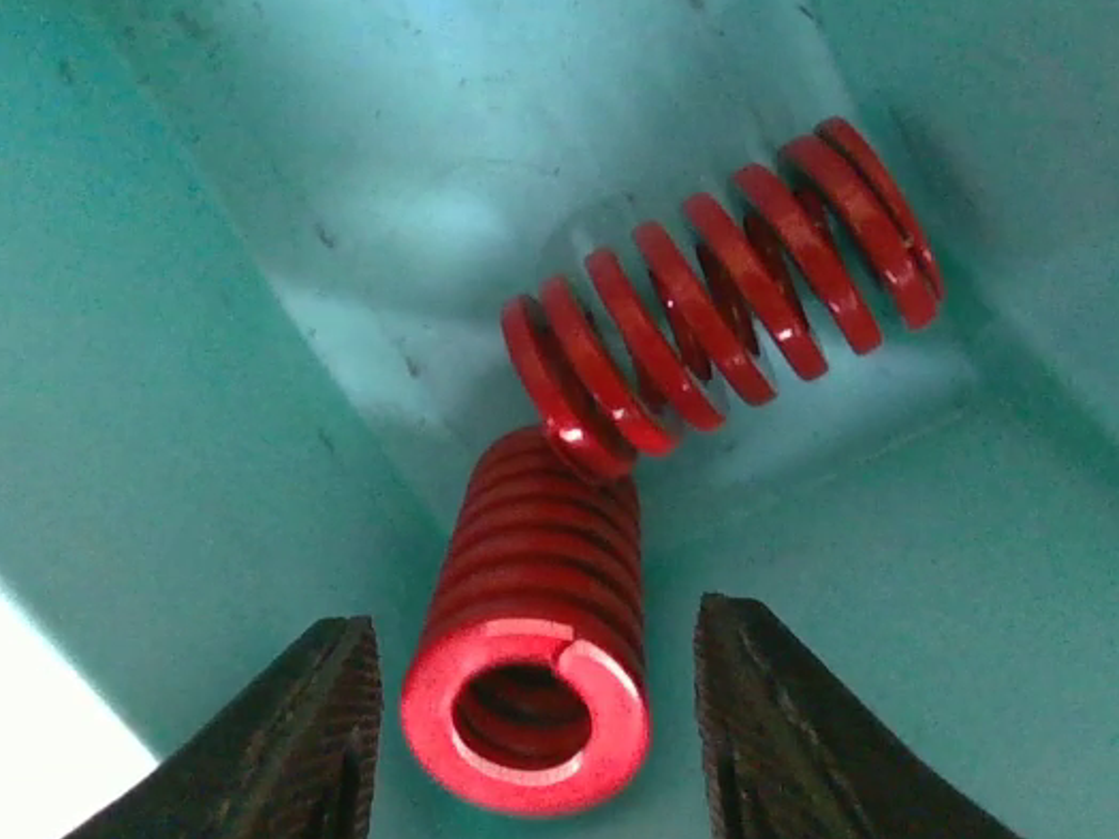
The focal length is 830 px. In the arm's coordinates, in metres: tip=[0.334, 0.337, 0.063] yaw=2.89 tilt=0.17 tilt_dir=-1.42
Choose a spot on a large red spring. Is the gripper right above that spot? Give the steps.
Large red spring: at (524, 692)
Going straight down, the gripper lands at: (523, 639)
Offset right in the picture ≈ -0.001 m
Offset up in the picture ≈ -0.014 m
Picture right, in the arm's axes = (cos(yaw), sin(yaw)) = (cos(2.89), sin(2.89)) = (-0.969, 0.249)
Picture up, in the arm's axes = (-sin(yaw), cos(yaw)) = (-0.249, -0.969)
Move = offset right * picture right + offset up * picture up = -0.001 * (-0.969, 0.249) + (-0.014) * (-0.249, -0.969) = (0.004, 0.013) m
New position = tip + move = (0.334, 0.337) + (0.004, 0.013) = (0.338, 0.350) m
Length of the move = sqrt(0.004^2 + 0.013^2) = 0.014 m
Lined up (within 0.02 m)? 0.014 < 0.02, so yes
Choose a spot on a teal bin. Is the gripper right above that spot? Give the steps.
Teal bin: at (214, 137)
Going straight down, the gripper lands at: (523, 639)
Offset right in the picture ≈ -0.050 m
Offset up in the picture ≈ 0.055 m
Picture right, in the arm's axes = (cos(yaw), sin(yaw)) = (cos(2.89), sin(2.89)) = (-0.969, 0.249)
Picture up, in the arm's axes = (-sin(yaw), cos(yaw)) = (-0.249, -0.969)
Move = offset right * picture right + offset up * picture up = -0.050 * (-0.969, 0.249) + 0.055 * (-0.249, -0.969) = (0.035, -0.066) m
New position = tip + move = (0.334, 0.337) + (0.035, -0.066) = (0.369, 0.271) m
Length of the move = sqrt(0.035^2 + (-0.066)^2) = 0.075 m
Lined up (within 0.02 m)? 0.075 >= 0.02, so no
